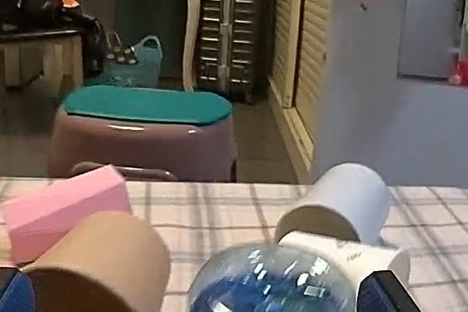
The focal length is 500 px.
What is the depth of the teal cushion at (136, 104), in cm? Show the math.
True size ≈ 31.3 cm
Edge pixels: (65, 99), (231, 111)
Size in the image = √((231 − 65)² + (111 − 99)²) = 166 px
Distance from the camera = focal length × true size / size in the image = 500 × 31.3 / 166 = 94.3 cm
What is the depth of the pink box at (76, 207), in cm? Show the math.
True size ≈ 9.7 cm
Edge pixels: (9, 235), (125, 188)
Size in the image = √((125 − 9)² + (235 − 188)²) = 125 px
Distance from the camera = focal length × true size / size in the image = 500 × 9.7 / 125 = 38.8 cm
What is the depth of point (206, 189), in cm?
51.2
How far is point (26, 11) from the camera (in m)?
1.791
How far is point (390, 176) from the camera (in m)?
1.398
